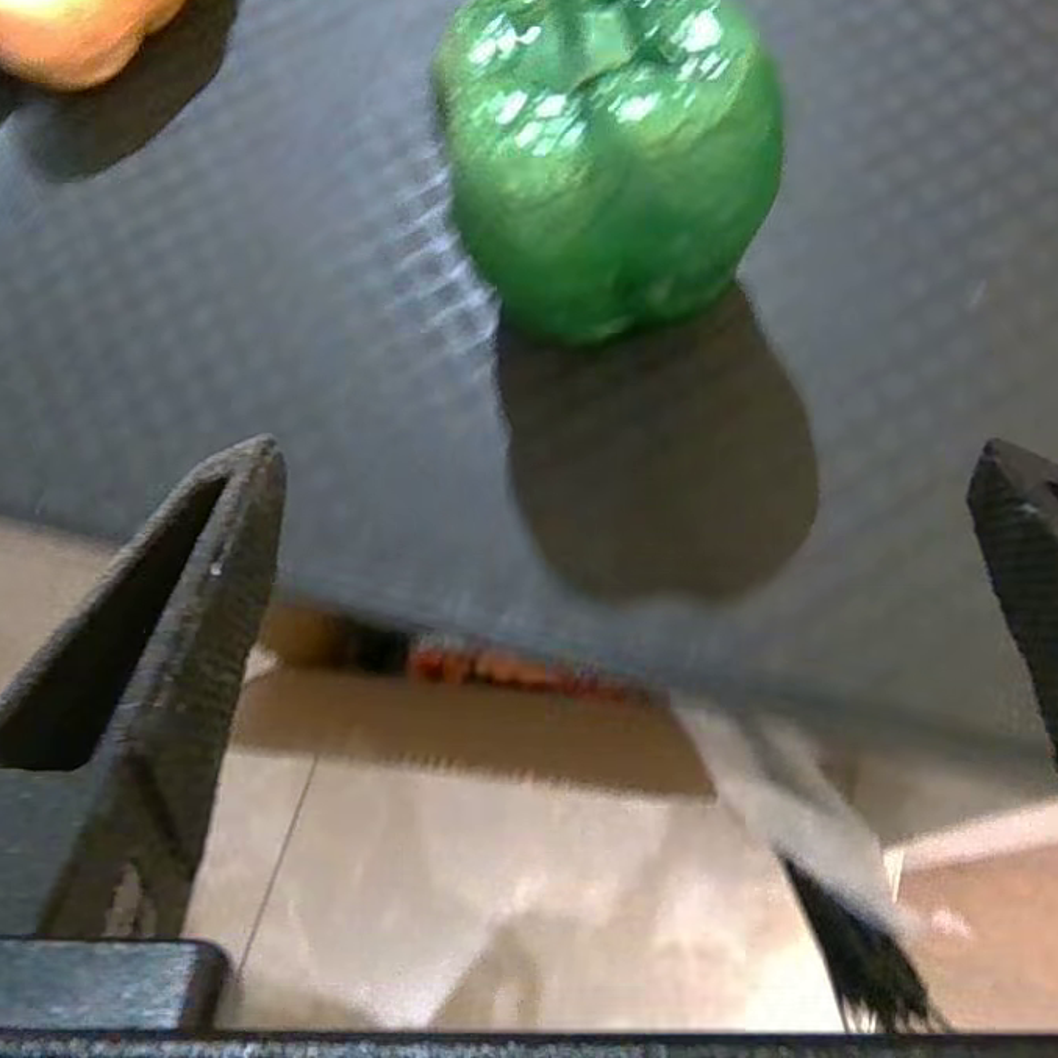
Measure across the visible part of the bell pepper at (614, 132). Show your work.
Physical size ≈ 6.7 cm
Edges: (451, 177), (778, 89)
Apparent size = √((778 - 451)² + (177 - 89)²) = 339 px
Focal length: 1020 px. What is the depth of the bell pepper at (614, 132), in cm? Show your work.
Depth = focal length · physical size / apparent size = 1020 · 6.7 / 339 = 20.2 cm
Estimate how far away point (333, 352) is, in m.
0.26
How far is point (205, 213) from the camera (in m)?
0.28
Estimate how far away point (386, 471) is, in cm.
24.2
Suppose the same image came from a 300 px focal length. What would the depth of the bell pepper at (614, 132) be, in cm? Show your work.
Depth = focal length · physical size / apparent size = 300 · 6.7 / 339 = 5.9 cm
